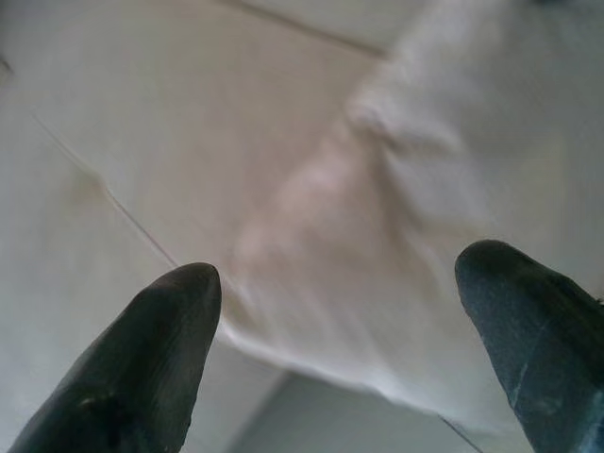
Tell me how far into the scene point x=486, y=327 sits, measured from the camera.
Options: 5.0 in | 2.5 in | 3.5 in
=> 3.5 in
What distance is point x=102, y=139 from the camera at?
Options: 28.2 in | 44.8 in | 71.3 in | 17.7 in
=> 17.7 in
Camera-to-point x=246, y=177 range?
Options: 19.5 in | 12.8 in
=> 12.8 in
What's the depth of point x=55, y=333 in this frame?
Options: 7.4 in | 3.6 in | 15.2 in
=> 15.2 in
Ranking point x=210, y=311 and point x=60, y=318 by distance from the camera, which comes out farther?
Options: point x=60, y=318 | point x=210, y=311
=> point x=60, y=318
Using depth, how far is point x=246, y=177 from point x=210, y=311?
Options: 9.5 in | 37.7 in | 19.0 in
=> 9.5 in
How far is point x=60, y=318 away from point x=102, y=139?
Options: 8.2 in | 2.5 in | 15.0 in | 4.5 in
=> 8.2 in
